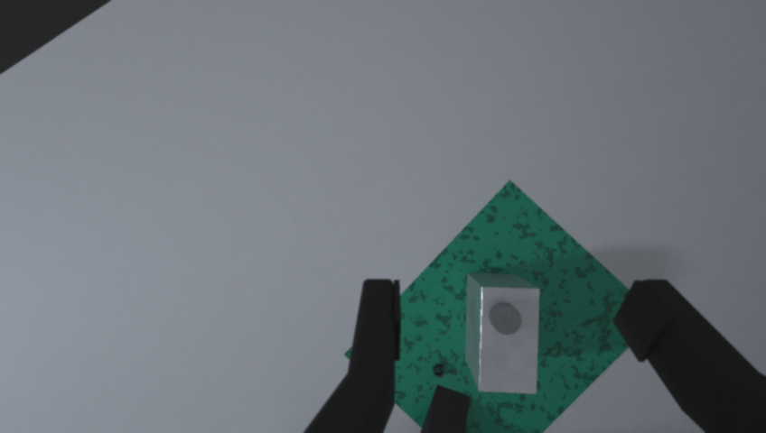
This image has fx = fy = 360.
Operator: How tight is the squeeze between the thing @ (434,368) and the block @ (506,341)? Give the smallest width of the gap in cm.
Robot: 3
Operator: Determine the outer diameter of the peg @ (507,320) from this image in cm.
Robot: 3
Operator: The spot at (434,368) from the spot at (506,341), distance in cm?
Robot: 11
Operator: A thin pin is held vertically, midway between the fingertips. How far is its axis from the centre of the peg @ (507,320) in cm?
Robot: 10
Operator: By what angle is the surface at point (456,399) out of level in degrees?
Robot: 36
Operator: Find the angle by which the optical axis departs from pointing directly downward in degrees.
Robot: 3
